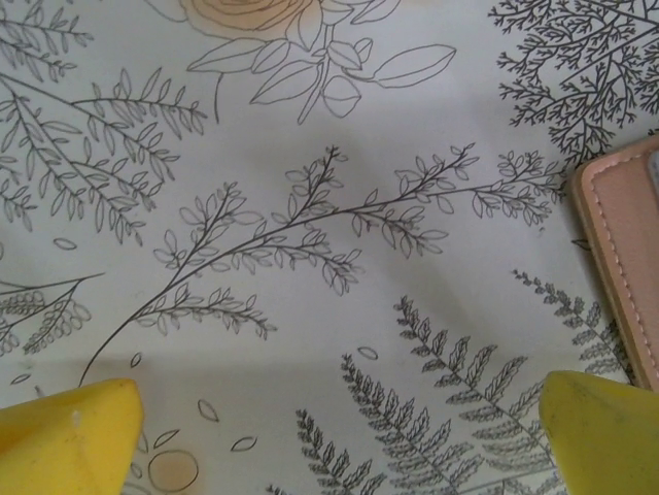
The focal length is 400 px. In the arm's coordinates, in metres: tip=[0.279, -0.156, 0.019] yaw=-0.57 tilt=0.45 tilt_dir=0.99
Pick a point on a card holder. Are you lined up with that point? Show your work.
Card holder: pixel (614, 191)
Spot straight below the gripper: (340, 386)
Gap right in the picture ≈ 0.065 m
Gap up in the picture ≈ 0.047 m
Picture right, in the arm's axes = (cos(yaw), sin(yaw)) = (cos(-0.57), sin(-0.57)) = (0.842, -0.540)
Picture up, in the arm's axes = (-sin(yaw), cos(yaw)) = (0.540, 0.842)
Move = gap right × picture right + gap up × picture up = 0.065 × (0.842, -0.540) + 0.047 × (0.540, 0.842) = (0.080, 0.004) m
Goal = tip + move = (0.279, -0.156) + (0.080, 0.004) = (0.359, -0.152) m
Distance to move = √(0.080² + 0.004²) = 0.080 m
Lined up (within 0.02 m)? 0.080 ≥ 0.02, so no
